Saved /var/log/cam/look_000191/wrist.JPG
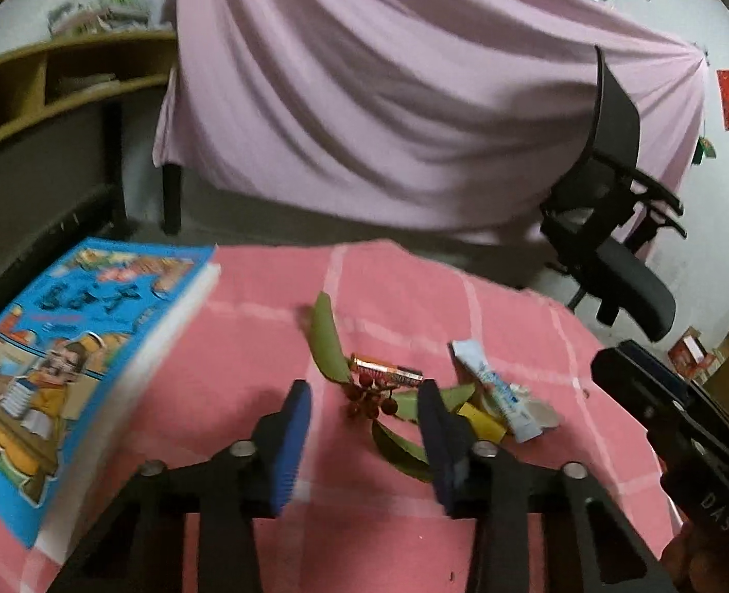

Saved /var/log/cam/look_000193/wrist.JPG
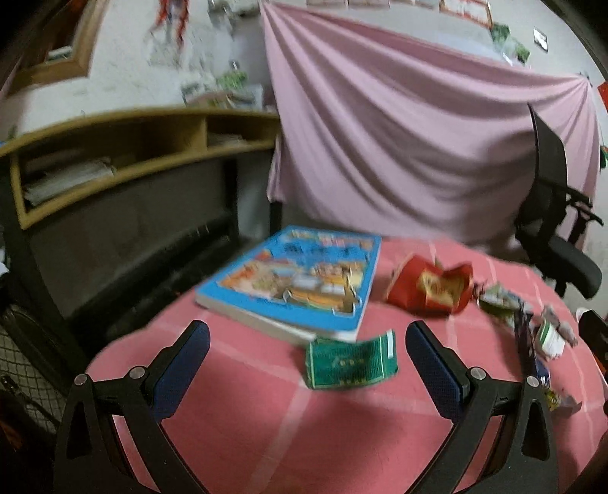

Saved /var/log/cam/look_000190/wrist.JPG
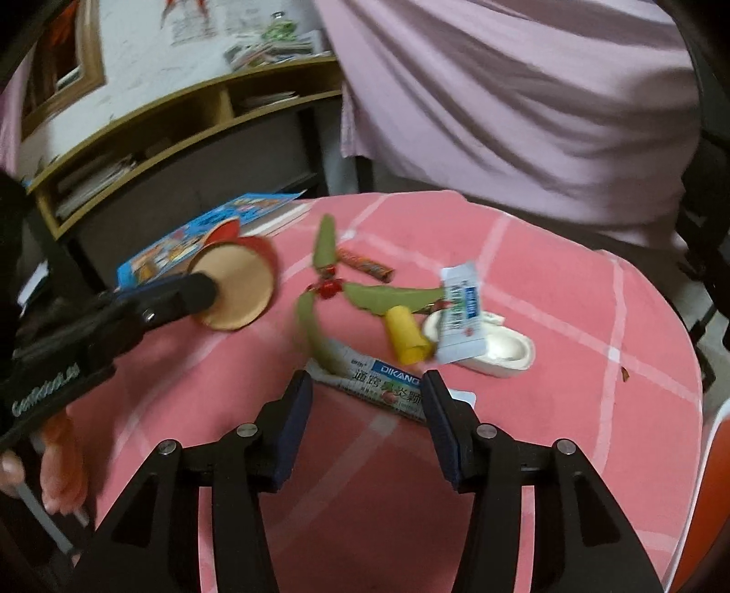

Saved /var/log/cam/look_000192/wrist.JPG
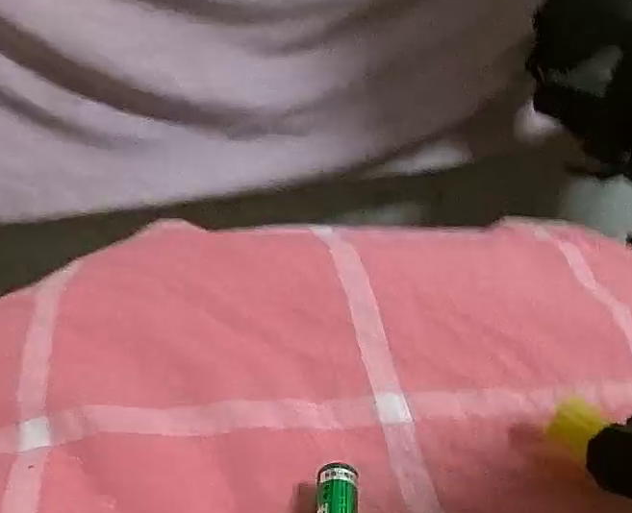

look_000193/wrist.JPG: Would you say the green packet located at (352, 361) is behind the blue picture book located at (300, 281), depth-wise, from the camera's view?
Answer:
No
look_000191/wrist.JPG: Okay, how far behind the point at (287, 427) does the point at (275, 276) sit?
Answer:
4.7 inches
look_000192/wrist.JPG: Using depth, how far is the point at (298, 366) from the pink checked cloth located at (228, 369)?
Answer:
0.8 inches
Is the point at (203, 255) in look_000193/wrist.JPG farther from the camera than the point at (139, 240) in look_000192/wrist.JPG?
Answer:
Yes
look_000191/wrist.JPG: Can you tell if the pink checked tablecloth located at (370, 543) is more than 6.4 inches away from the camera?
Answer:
No
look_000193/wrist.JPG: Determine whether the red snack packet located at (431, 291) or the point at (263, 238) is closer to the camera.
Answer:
The red snack packet located at (431, 291)
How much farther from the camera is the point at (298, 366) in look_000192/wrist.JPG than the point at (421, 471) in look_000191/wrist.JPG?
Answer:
1.9 inches
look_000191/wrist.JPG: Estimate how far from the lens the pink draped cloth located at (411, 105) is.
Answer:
28.3 inches
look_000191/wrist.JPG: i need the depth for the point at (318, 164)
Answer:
32.2 inches
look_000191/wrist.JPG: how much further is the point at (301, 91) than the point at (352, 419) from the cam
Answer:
21.3 inches
